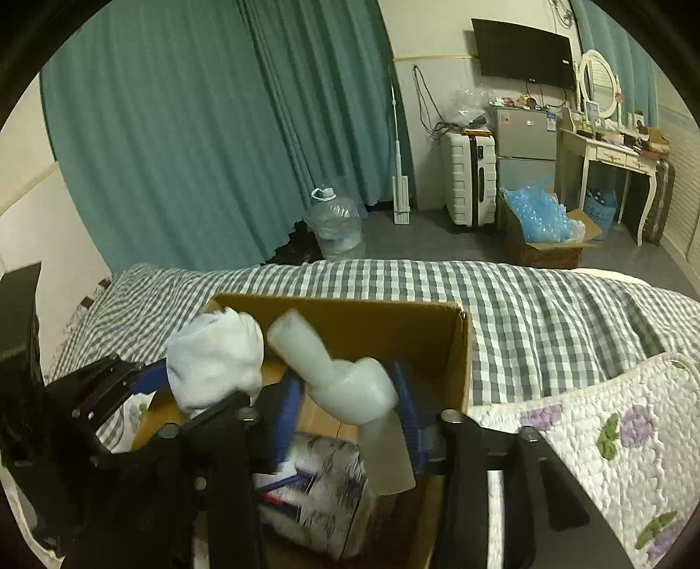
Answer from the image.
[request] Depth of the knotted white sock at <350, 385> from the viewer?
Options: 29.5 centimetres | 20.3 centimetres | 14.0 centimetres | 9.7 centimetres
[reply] 9.7 centimetres
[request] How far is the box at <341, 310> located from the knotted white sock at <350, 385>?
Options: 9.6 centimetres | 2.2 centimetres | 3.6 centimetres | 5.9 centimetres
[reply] 9.6 centimetres
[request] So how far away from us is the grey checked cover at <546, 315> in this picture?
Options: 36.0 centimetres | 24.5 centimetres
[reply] 24.5 centimetres
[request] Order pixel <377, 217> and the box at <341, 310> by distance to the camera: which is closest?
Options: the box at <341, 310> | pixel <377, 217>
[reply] the box at <341, 310>
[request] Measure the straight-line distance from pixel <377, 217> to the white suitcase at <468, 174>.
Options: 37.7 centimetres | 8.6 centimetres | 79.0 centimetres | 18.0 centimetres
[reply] 79.0 centimetres
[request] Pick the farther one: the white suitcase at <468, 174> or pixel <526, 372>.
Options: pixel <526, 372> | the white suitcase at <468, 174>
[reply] the white suitcase at <468, 174>
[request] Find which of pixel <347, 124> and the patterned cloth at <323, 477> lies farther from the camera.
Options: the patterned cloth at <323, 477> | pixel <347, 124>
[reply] pixel <347, 124>
